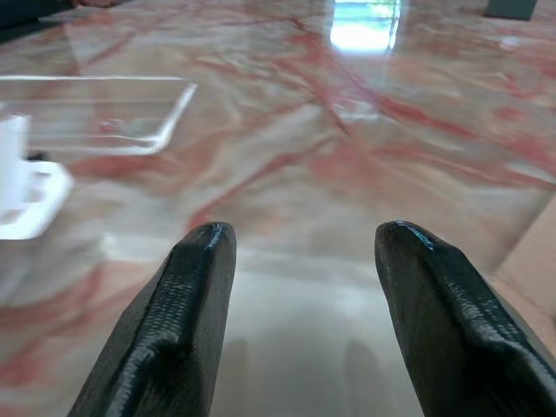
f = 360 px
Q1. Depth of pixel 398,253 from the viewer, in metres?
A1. 0.087 m

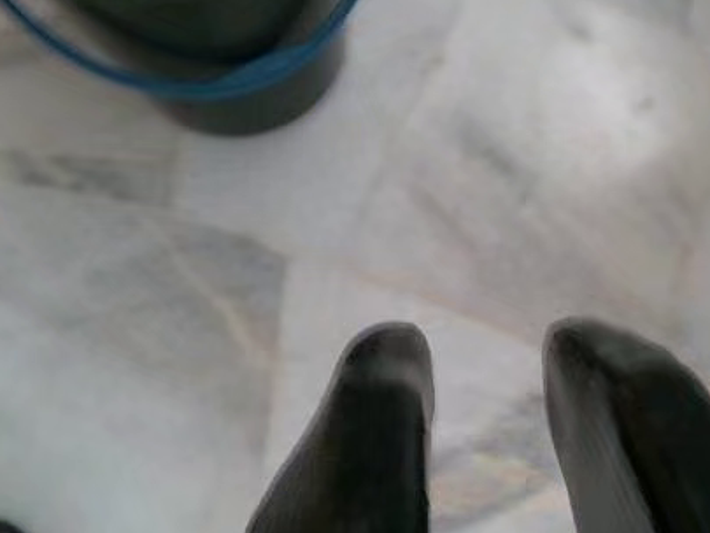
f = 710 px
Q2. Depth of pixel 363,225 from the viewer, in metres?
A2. 0.721 m

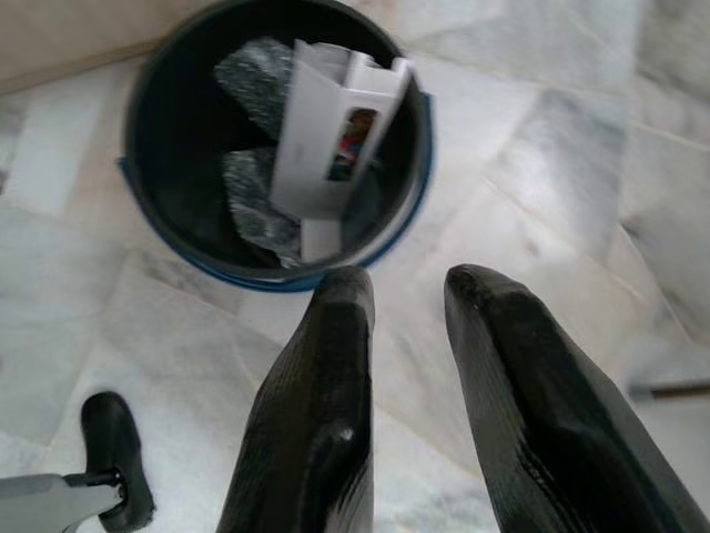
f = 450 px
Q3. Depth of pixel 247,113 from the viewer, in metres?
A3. 0.581 m

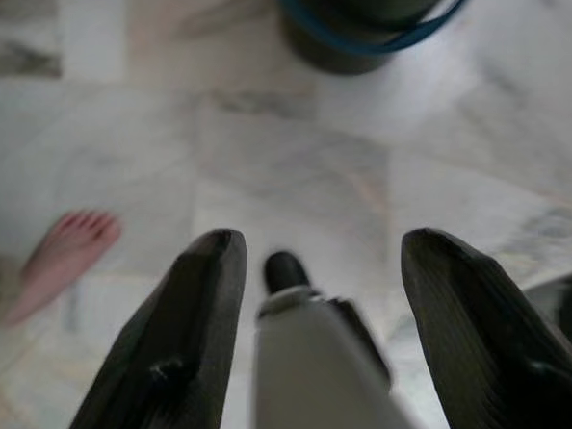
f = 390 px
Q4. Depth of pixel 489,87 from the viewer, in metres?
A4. 0.671 m

